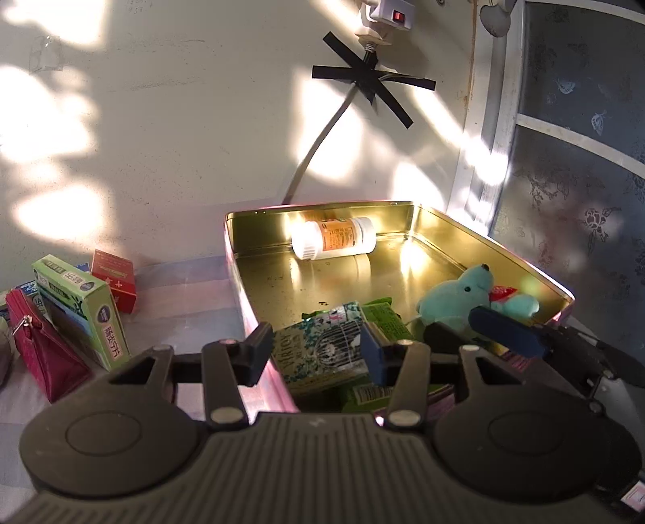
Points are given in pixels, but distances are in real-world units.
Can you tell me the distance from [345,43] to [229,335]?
0.402 m

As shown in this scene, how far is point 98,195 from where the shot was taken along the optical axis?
0.301 m

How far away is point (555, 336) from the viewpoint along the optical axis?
0.459 ft

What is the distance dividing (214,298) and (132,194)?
0.173 metres

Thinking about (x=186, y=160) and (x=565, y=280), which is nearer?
(x=186, y=160)

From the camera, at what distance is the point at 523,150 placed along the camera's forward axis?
1.486ft

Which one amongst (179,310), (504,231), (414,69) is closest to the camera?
(179,310)

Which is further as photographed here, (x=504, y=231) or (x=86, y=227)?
(x=504, y=231)

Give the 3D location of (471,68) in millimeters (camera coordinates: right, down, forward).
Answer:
(308, -377, 449)

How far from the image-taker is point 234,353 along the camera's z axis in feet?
0.338

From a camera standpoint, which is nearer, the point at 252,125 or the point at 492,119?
the point at 252,125

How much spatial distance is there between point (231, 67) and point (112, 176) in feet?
0.650

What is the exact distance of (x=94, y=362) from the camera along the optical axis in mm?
207

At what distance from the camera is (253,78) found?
322mm

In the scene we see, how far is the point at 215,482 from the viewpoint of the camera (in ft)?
0.135

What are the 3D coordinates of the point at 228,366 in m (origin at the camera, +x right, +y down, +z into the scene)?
(-0.026, 0.033, 0.085)

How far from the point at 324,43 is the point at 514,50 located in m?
0.395

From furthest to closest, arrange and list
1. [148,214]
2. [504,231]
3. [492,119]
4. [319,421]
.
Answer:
[504,231]
[492,119]
[148,214]
[319,421]

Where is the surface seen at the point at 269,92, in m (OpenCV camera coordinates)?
(-0.059, -0.214, 0.340)

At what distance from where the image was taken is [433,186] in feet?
1.811

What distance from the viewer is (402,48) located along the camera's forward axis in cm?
37.9

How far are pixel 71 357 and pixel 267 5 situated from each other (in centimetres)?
43.4

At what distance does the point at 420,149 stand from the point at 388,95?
0.411ft
